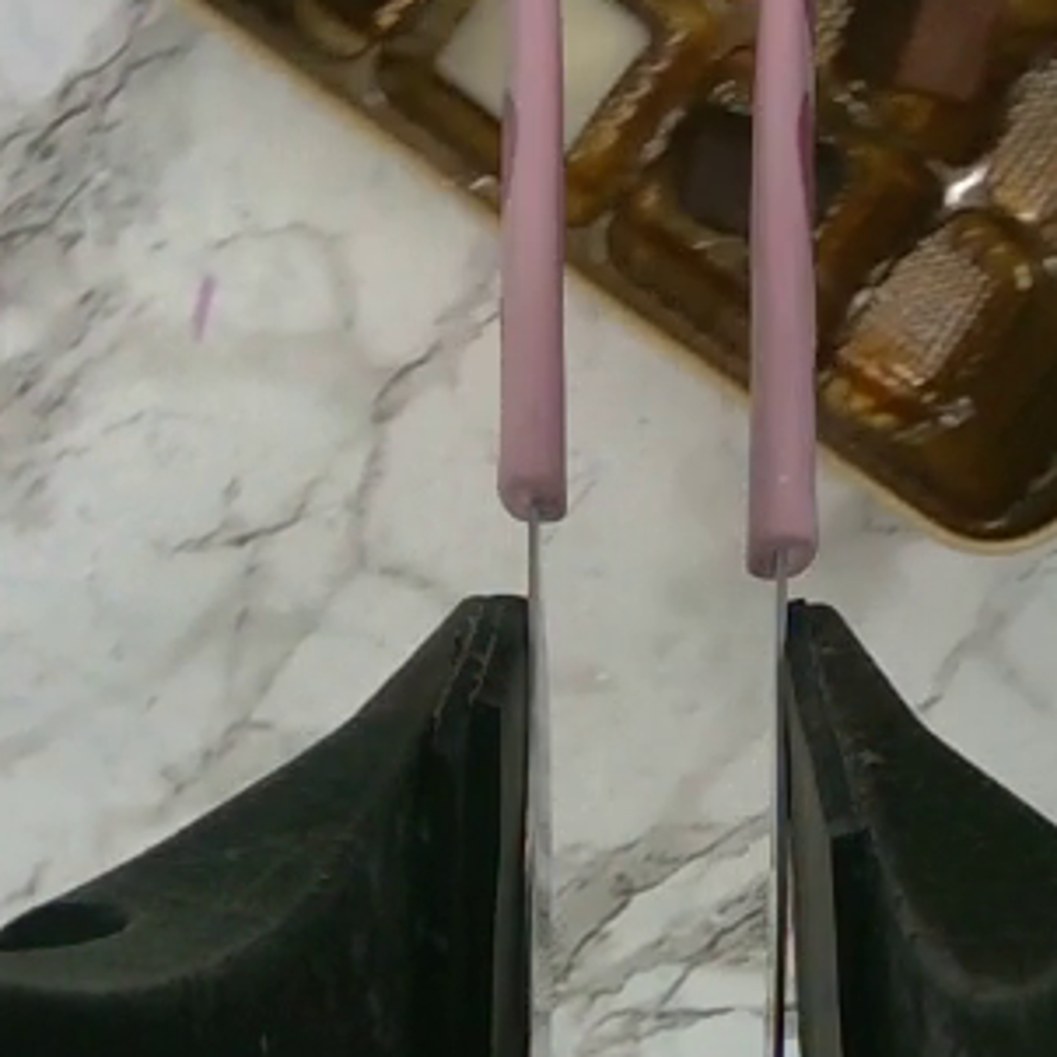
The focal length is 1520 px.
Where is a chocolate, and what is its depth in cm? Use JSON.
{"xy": [929, 15], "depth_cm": 24.3}
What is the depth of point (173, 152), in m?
0.280
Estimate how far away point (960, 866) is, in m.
0.084
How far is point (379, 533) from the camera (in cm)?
29.9
